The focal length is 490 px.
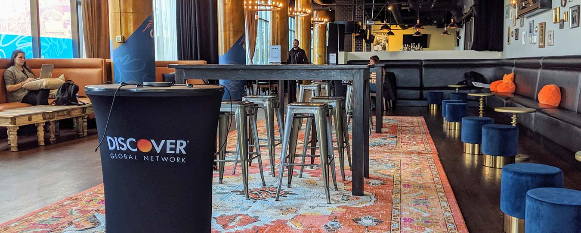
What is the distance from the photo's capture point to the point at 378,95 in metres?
6.13

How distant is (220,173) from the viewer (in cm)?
370

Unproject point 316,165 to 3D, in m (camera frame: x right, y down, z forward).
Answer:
(0.20, 0.37, 3.66)

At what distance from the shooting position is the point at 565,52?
622 centimetres

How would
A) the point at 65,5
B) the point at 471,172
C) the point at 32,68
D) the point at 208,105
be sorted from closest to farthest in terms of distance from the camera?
the point at 208,105, the point at 471,172, the point at 32,68, the point at 65,5

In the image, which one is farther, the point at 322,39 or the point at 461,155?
the point at 322,39

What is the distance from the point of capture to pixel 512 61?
330 inches

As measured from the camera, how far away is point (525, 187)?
2426 millimetres

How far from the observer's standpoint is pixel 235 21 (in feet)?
37.8

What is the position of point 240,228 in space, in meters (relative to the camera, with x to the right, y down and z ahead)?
(-0.27, 0.61, 2.64)

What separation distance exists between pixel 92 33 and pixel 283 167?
689 cm

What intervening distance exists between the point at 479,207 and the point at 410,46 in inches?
967

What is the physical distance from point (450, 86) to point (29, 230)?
7.56 metres

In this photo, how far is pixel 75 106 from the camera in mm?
6156

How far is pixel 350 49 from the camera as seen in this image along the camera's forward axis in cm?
2075

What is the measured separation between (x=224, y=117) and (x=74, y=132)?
4033mm

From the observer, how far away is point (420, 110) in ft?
32.2

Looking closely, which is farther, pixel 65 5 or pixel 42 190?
pixel 65 5

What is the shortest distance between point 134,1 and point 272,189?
480cm

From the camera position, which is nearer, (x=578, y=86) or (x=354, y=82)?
(x=354, y=82)

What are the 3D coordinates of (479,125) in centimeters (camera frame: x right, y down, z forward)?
(186, 9, 479)

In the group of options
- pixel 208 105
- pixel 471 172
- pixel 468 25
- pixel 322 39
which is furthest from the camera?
pixel 322 39

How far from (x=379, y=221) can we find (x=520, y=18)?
282 inches
